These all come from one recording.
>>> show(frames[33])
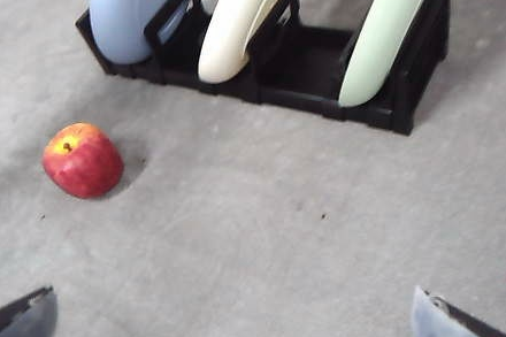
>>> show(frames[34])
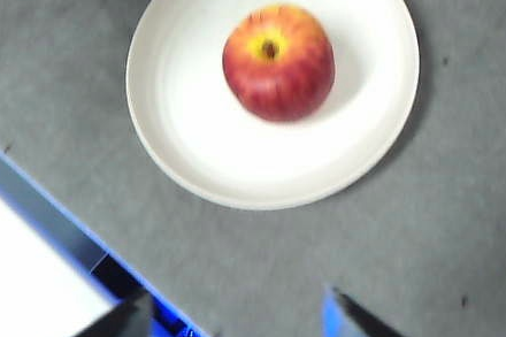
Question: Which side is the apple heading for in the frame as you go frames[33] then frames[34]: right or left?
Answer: right

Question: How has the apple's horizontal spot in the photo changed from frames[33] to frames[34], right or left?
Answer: right

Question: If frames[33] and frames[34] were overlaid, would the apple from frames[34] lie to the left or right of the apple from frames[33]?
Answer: right

